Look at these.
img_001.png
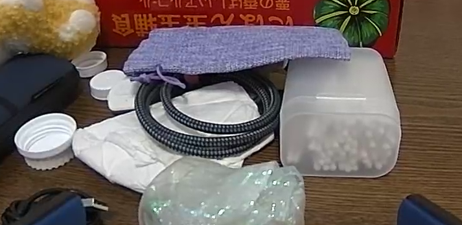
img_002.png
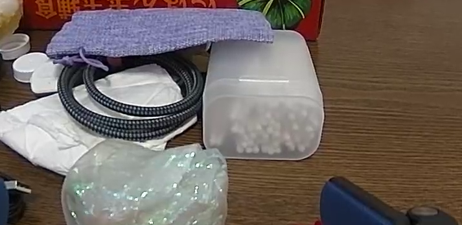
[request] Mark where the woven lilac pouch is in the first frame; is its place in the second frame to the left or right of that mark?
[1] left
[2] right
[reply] [1] left
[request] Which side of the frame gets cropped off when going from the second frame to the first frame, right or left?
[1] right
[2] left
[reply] [1] right
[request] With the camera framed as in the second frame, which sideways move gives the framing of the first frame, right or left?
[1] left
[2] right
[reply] [1] left
